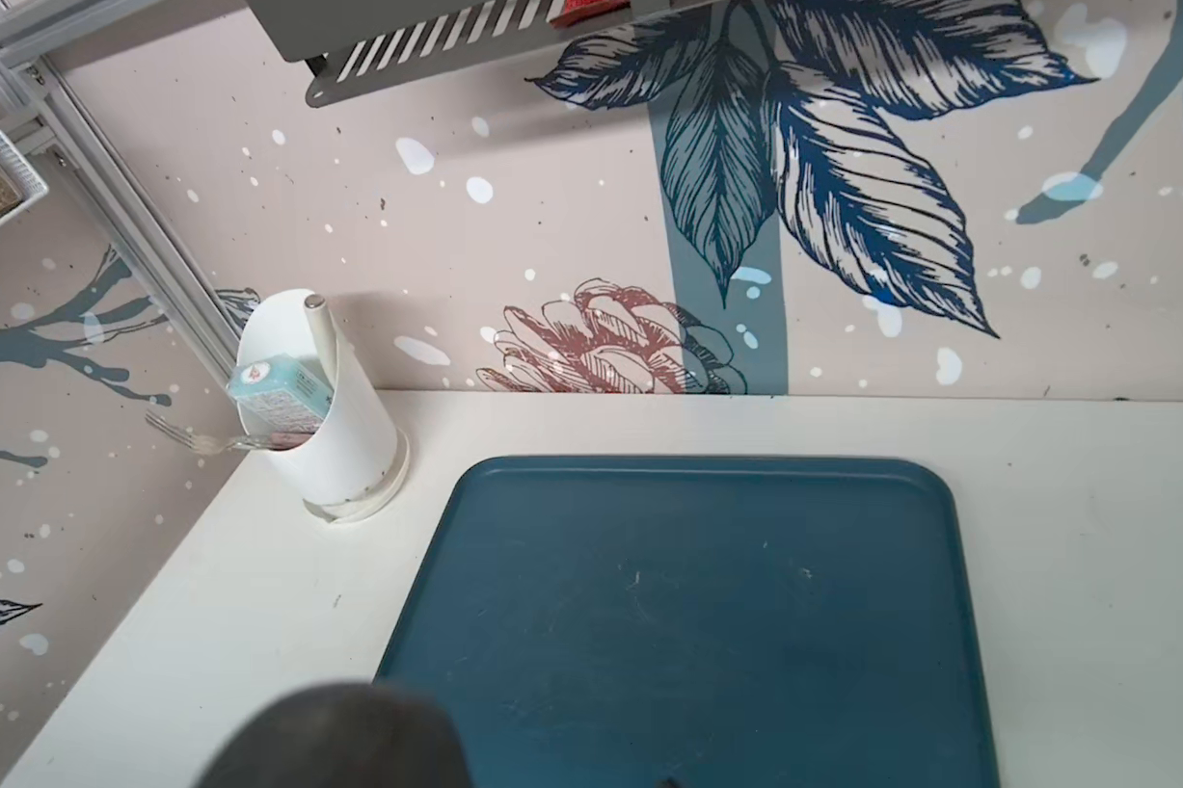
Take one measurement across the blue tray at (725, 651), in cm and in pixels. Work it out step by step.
Actual size ~ 38.4 cm
Edge pixels: (419, 571), (988, 711)
Size in pixels = sqrt((988 - 419)**2 + (711 - 571)**2) = 586 px
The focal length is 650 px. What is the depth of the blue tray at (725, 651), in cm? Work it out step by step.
Distance = focal length * actual size / size in pixels = 650 * 38.4 / 586 = 42.6 cm
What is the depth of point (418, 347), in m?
0.70
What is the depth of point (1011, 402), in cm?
47.8
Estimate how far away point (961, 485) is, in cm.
44.8
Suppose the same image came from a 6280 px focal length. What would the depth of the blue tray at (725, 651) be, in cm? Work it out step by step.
Distance = focal length * actual size / size in pixels = 6280 * 38.4 / 586 = 411.5 cm
